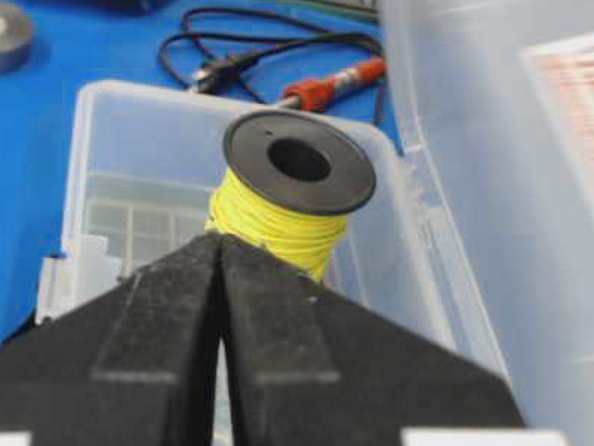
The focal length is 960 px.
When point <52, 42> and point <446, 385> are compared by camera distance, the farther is point <52, 42>.
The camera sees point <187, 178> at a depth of 559 mm.
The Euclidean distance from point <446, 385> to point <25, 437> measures 41 mm.
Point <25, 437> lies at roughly 85 mm from the camera.
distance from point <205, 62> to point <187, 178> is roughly 145 mm
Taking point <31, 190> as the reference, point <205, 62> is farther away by 142 mm.
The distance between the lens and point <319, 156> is 497 mm.
